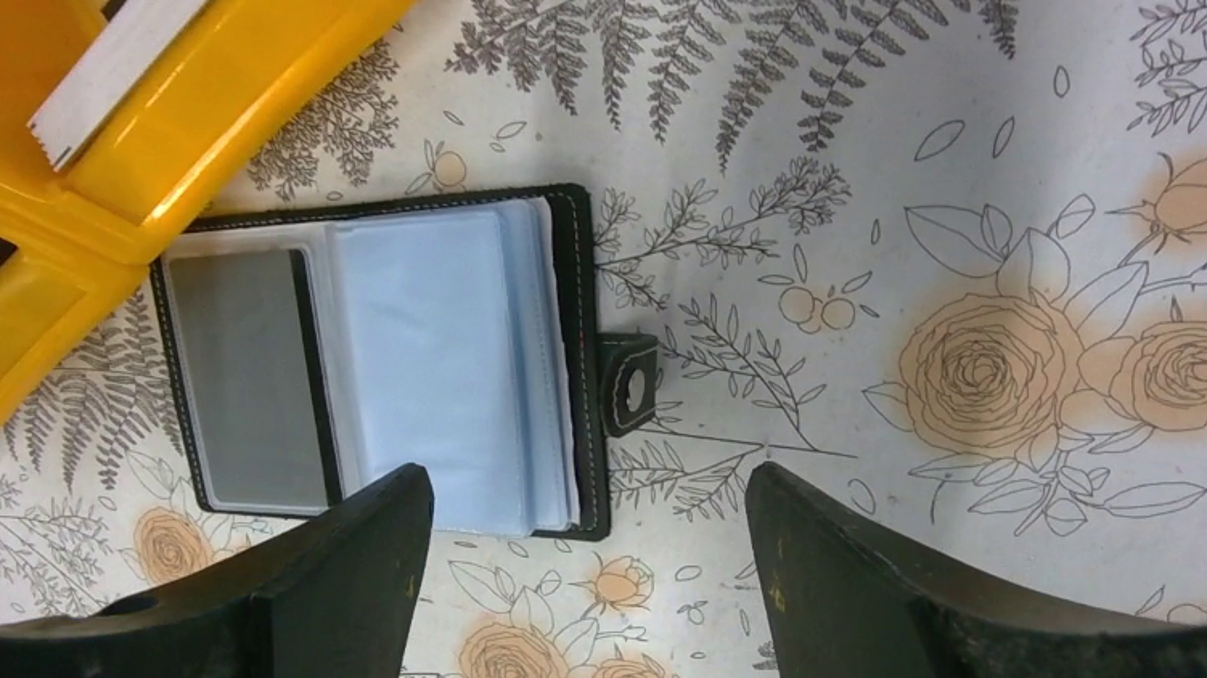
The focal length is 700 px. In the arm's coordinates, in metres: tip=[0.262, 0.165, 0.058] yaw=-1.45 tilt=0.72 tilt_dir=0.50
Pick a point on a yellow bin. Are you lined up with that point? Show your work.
Yellow bin: at (90, 220)
Going straight down, the gripper lands at: (648, 419)
Gap right in the picture ~ -0.145 m
Gap up in the picture ~ 0.056 m
Picture right, in the arm's axes = (cos(yaw), sin(yaw)) = (cos(-1.45), sin(-1.45)) = (0.121, -0.993)
Picture up, in the arm's axes = (-sin(yaw), cos(yaw)) = (0.993, 0.121)
Move = gap right * picture right + gap up * picture up = -0.145 * (0.121, -0.993) + 0.056 * (0.993, 0.121) = (0.038, 0.151) m
New position = tip + move = (0.262, 0.165) + (0.038, 0.151) = (0.300, 0.316) m
Distance to move = sqrt(0.038**2 + 0.151**2) = 0.156 m
Lined up (within 0.02 m)? 0.156 >= 0.02, so no
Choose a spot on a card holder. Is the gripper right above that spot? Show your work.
Card holder: at (331, 285)
Going straight down, the gripper lands at: (648, 419)
Gap right in the picture ~ -0.096 m
Gap up in the picture ~ 0.037 m
Picture right, in the arm's axes = (cos(yaw), sin(yaw)) = (cos(-1.45), sin(-1.45)) = (0.121, -0.993)
Picture up, in the arm's axes = (-sin(yaw), cos(yaw)) = (0.993, 0.121)
Move = gap right * picture right + gap up * picture up = -0.096 * (0.121, -0.993) + 0.037 * (0.993, 0.121) = (0.025, 0.100) m
New position = tip + move = (0.262, 0.165) + (0.025, 0.100) = (0.287, 0.265) m
Distance to move = sqrt(0.025**2 + 0.100**2) = 0.103 m
Lined up (within 0.02 m)? 0.103 >= 0.02, so no
